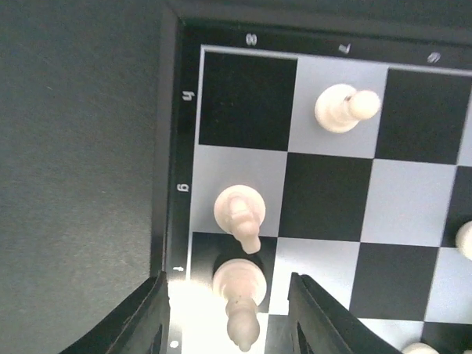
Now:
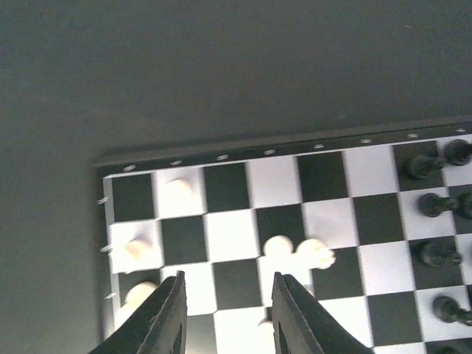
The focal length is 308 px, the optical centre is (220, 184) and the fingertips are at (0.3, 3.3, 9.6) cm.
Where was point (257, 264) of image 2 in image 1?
[436, 257]
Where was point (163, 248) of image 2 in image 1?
[285, 207]
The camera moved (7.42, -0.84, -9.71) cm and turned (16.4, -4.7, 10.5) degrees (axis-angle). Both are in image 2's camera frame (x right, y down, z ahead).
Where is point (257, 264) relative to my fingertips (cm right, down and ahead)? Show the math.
Match in image 1: (436, 257)
Lens distortion: small
With the camera's turn undone = (436, 257) rotated by (-16.4, 4.7, -10.5) degrees = (522, 315)
Disparity in x = 522 − 257 = 265 px
Pixels from centre = 522 − 220 = 302 px
Depth = (focal length × move right − pixels from centre × move ahead) ÷ disparity = (308 × 7.42 − 302 × (-9.71)) ÷ 265 = (2285.36 − (-2932.42)) ÷ 265 = 5217.78 ÷ 265 = 19.7 cm
Right of the camera = (x − centre x) × depth ÷ focal length = (257 − 220) × 19.7 ÷ 308 = 2.4 cm
Down from the camera = (y − centre y) × depth ÷ focal length = (264 − 184) × 19.7 ÷ 308 = 5.1 cm
From the fingertips = (right, down, depth) − fingertips = (2.4, 5.1, 19.7) − (0.3, 3.3, 9.6) = (2.1, 1.8, 10.1) cm
Between the fingers? no
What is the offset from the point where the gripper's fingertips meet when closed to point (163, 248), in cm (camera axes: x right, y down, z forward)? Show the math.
Match in image 1: (285, 207)
Lens distortion: small
With the camera's turn undone = (285, 207) rotated by (-16.4, 4.7, -10.5) degrees = (329, 285)
Disparity in x = 329 − 163 = 166 px
Pixels from centre = 329 − 220 = 109 px
Depth = (focal length × move right − pixels from centre × move ahead) ÷ disparity = (308 × 7.42 − 109 × (-9.71)) ÷ 166 = (2285.36 − (-1058.39)) ÷ 166 = 3343.75 ÷ 166 = 20.1 cm
Right of the camera = (x − centre x) × depth ÷ focal length = (163 − 220) × 20.1 ÷ 308 = -3.7 cm
Down from the camera = (y − centre y) × depth ÷ focal length = (248 − 184) × 20.1 ÷ 308 = 4.2 cm
From the fingertips = (right, down, depth) − fingertips = (-3.7, 4.2, 20.1) − (0.3, 3.3, 9.6) = (-4.0, 0.9, 10.5) cm
Between the fingers? no
